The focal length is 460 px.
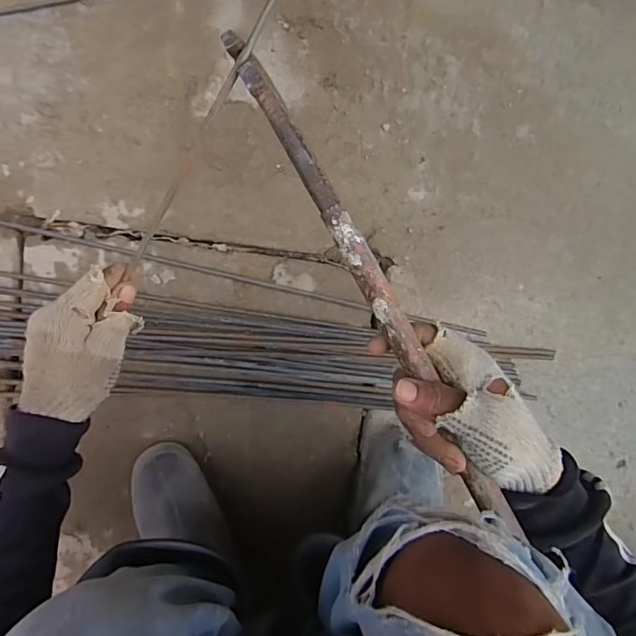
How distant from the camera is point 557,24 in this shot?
0.643m

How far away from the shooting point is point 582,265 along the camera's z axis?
0.658 metres

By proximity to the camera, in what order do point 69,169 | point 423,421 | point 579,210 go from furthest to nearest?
point 579,210, point 69,169, point 423,421

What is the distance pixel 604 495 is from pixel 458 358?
142 millimetres

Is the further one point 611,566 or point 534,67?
point 534,67

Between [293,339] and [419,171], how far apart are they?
0.289m

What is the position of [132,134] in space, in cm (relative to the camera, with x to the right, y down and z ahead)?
(-24.8, -24.5, 59.6)

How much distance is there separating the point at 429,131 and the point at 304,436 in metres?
0.455

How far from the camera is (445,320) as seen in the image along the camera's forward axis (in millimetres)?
646

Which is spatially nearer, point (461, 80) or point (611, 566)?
point (611, 566)

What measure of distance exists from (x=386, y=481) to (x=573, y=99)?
0.579 metres

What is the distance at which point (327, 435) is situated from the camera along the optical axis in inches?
25.24

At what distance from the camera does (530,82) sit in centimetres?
64.5

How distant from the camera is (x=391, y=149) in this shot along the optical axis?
0.635 m

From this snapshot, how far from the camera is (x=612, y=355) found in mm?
662

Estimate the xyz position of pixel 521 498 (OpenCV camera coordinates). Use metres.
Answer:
(0.147, 0.131, 0.348)

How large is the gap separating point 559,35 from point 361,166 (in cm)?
32.6

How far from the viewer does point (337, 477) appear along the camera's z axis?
0.647 m

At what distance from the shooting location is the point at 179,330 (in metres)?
0.598

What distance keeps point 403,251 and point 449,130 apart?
18.0 centimetres

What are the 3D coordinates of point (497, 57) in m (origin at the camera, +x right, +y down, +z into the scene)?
(0.245, -0.358, 0.638)

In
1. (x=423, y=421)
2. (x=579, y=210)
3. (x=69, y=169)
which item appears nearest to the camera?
(x=423, y=421)

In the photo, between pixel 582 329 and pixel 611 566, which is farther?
pixel 582 329
